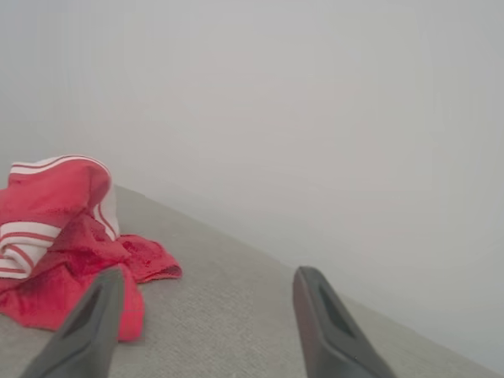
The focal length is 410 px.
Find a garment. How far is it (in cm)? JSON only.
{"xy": [13, 249], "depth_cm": 29.2}
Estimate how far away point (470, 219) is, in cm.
41.2
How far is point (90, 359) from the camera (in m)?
0.080
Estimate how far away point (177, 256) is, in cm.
43.1
